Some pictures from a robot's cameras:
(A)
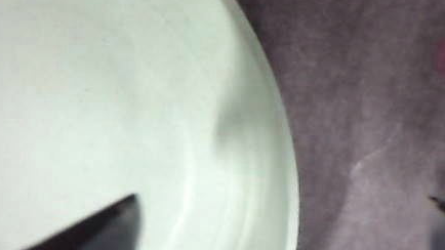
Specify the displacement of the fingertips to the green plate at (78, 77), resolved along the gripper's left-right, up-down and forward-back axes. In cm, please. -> It needs 7.6 centimetres left, 2.6 centimetres up and 4.5 centimetres forward.
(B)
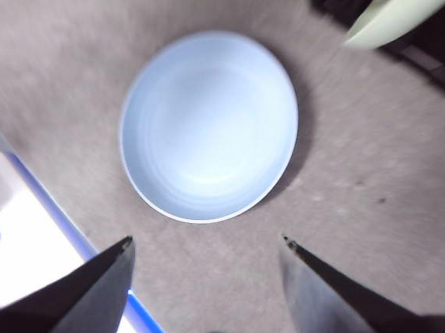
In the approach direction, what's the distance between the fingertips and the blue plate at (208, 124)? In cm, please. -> It's 26.3 centimetres.
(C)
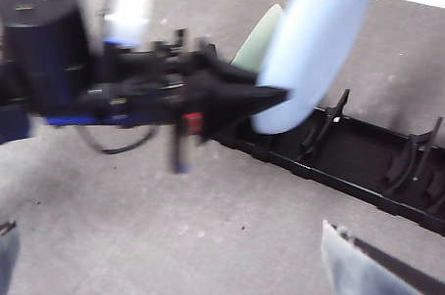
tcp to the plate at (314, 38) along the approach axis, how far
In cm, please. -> Something like 26.1 centimetres.
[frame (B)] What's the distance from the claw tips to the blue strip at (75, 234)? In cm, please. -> Around 35.3 centimetres to the blue strip at (75, 234).
